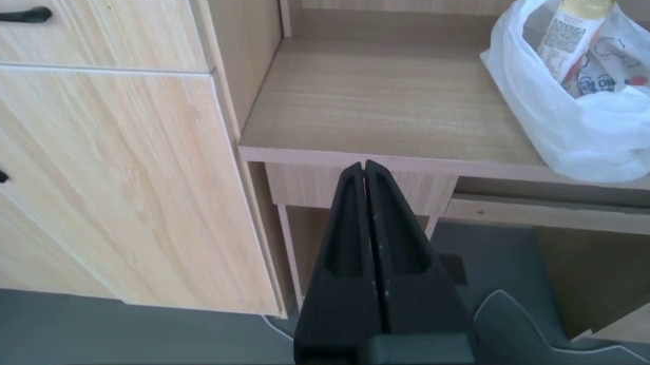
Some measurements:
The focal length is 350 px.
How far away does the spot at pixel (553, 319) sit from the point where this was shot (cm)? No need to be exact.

From where the picture was taken, the spot at pixel (553, 319) is about 106cm away.

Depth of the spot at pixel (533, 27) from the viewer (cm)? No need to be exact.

In camera coordinates, the spot at pixel (533, 27) has a depth of 54cm.

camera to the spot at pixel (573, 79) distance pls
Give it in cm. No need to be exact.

Looking through the camera, the spot at pixel (573, 79) is about 59cm away.

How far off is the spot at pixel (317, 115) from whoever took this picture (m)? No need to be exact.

The camera sees the spot at pixel (317, 115) at a depth of 0.54m.

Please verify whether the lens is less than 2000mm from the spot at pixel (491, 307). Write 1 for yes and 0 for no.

1

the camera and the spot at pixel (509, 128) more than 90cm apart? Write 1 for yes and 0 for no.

0

